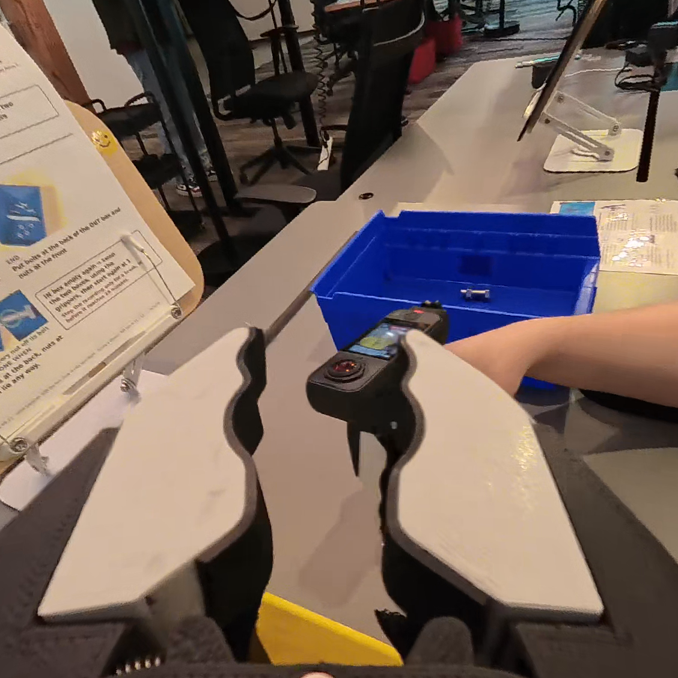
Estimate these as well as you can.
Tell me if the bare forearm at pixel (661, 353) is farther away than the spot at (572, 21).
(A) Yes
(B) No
(B)
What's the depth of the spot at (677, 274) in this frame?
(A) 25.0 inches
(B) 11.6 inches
(A)
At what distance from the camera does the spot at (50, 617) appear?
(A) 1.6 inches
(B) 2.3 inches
(B)
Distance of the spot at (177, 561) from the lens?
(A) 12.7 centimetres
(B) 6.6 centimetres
(B)
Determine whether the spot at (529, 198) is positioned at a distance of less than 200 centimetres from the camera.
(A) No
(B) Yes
(B)
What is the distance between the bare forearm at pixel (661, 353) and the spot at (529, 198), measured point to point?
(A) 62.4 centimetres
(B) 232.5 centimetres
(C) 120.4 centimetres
(A)
